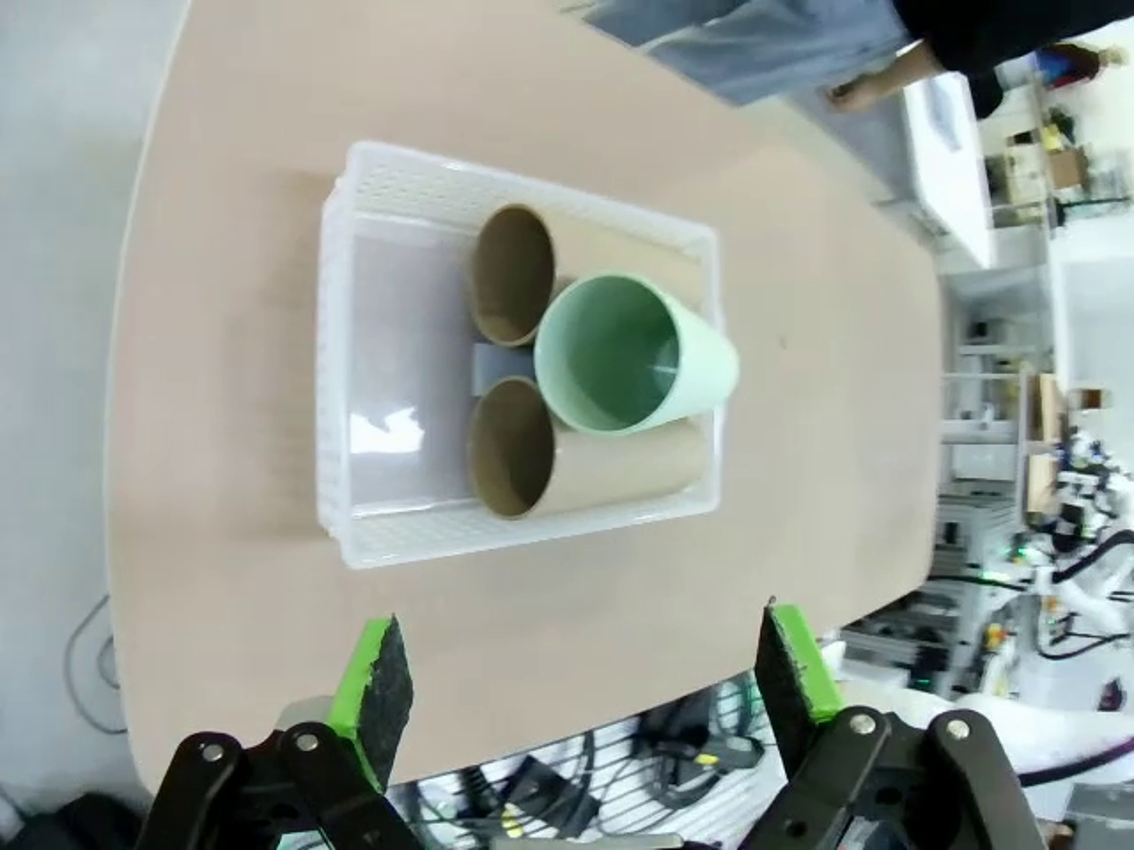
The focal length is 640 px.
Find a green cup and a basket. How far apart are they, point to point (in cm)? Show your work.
Green cup: at (629, 355), depth ≈ 37.5 cm
Basket: at (381, 363), depth ≈ 37.8 cm
Difference in the image plane ≈ 14.9 cm
Depth difference = 37.8 - 37.5 = 0.3 cm
Straight-line distance = sqrt(difference in the image plane^2 + depth difference^2) = sqrt(14.9^2 + 0.3^2) = 14.9 cm
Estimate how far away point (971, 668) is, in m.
1.990
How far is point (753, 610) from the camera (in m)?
0.635
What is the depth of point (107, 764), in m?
0.807
